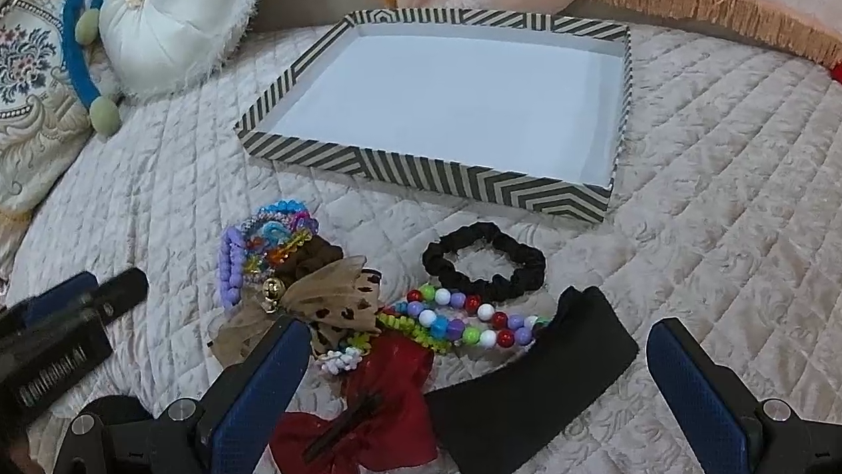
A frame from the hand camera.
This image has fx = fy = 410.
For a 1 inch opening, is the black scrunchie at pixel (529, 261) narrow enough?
no

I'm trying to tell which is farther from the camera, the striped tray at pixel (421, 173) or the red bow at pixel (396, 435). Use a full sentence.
Out of the striped tray at pixel (421, 173) and the red bow at pixel (396, 435), the one further from the camera is the striped tray.

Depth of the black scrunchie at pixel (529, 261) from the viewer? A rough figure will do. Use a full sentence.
In camera coordinates, the black scrunchie at pixel (529, 261) has a depth of 24 centimetres.

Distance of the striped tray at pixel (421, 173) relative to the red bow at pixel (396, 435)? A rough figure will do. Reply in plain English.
Straight-line distance, the red bow at pixel (396, 435) to the striped tray at pixel (421, 173): 17 centimetres.

